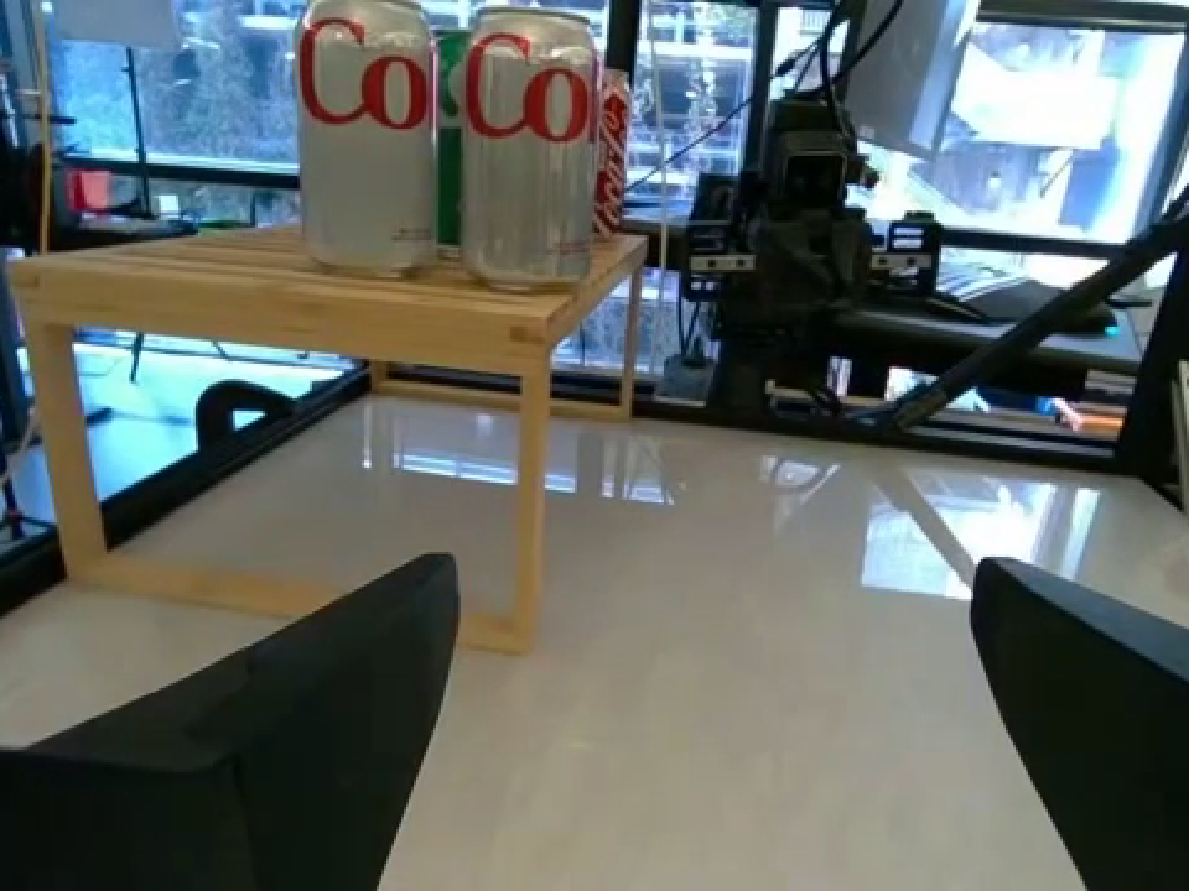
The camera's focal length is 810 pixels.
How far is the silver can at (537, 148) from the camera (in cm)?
40.2
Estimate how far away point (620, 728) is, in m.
0.36
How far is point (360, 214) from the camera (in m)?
0.39
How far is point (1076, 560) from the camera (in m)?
0.56
